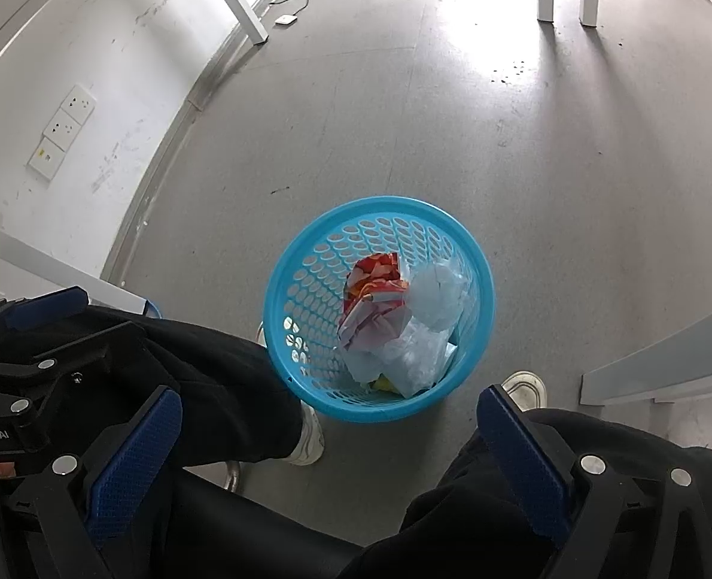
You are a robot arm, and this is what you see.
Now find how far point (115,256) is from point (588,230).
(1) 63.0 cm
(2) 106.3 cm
2
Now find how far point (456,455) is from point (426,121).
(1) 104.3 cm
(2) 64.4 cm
2
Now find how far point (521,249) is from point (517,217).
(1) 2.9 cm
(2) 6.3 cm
2
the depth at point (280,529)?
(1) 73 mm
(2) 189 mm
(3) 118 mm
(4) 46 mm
2
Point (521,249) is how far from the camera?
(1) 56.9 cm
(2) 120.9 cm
1
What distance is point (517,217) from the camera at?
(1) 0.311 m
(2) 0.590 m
2
